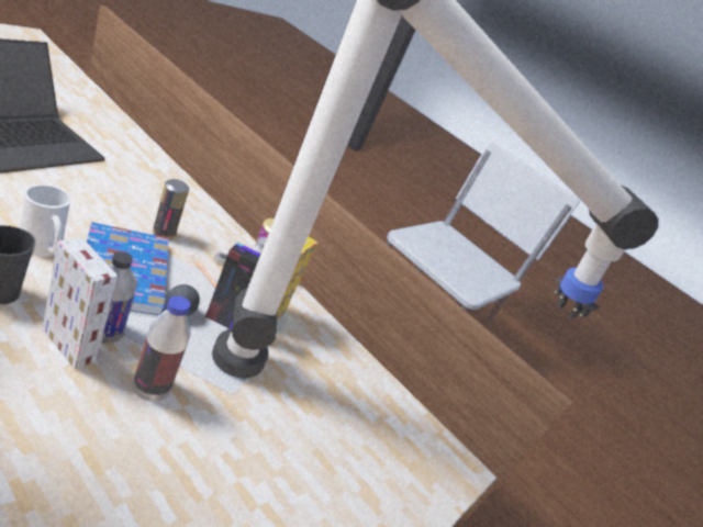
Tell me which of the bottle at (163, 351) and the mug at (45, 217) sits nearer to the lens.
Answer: the bottle
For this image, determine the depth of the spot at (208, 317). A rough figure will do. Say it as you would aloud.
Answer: forty-three inches
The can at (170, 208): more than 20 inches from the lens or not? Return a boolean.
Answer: true
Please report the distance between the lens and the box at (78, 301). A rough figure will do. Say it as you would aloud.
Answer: thirty-three inches
